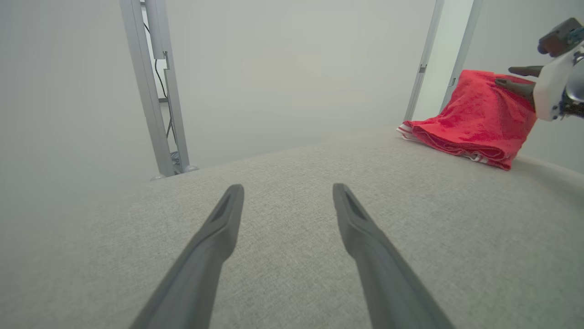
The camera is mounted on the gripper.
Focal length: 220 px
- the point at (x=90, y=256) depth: 16.8 centimetres
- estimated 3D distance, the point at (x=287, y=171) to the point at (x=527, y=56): 93.9 centimetres
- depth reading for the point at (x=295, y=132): 69.7 centimetres
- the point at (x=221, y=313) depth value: 13.0 centimetres
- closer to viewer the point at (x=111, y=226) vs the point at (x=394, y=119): The point at (x=111, y=226)
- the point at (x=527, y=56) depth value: 68.2 centimetres
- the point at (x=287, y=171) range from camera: 31.3 centimetres
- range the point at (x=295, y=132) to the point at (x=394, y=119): 52.0 centimetres
